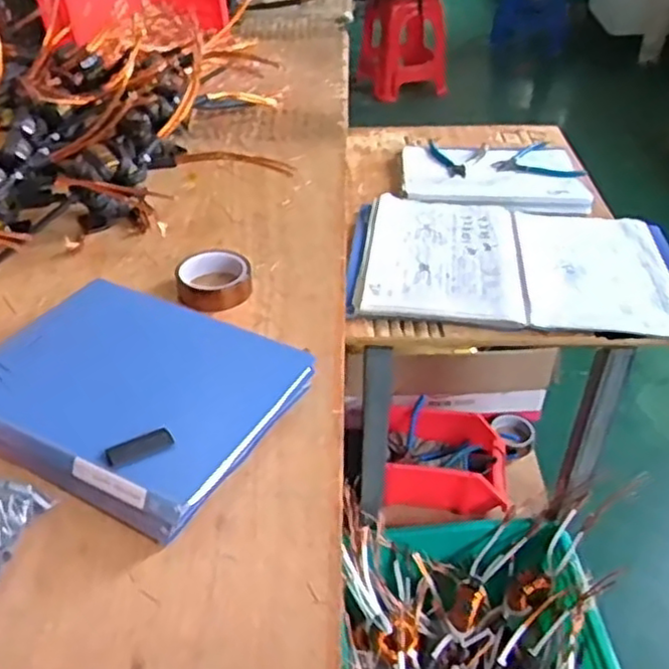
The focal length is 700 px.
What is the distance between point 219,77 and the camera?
4.955ft

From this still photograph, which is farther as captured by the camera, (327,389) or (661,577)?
(661,577)

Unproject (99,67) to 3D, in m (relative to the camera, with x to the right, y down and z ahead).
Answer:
(-0.456, -0.516, 1.352)

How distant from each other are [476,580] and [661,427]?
79.8cm

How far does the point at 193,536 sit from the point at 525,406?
95.3 centimetres

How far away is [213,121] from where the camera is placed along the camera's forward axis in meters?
1.305

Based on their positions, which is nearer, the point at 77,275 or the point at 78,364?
the point at 78,364

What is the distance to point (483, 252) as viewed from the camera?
1.034 meters

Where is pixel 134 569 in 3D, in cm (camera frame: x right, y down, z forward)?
(-16.5, 19.4, 57.4)

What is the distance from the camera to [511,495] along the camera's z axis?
128.6 cm

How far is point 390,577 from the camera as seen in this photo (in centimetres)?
121.2

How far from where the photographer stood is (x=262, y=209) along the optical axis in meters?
1.033

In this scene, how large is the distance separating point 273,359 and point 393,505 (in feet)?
1.859

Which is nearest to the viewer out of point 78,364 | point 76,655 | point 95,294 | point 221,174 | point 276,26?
point 76,655

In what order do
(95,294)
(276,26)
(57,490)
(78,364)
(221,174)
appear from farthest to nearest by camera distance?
(276,26) → (221,174) → (95,294) → (78,364) → (57,490)

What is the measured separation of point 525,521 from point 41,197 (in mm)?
949

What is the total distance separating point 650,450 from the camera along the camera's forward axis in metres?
1.674

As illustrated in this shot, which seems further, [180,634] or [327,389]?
[327,389]

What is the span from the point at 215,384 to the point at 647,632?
1.035 metres

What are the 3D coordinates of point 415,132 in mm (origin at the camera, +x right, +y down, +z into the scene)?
(165, -410, 1412)

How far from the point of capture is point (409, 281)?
38.57 inches

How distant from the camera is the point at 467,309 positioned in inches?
36.68

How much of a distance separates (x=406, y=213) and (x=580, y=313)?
32.3cm
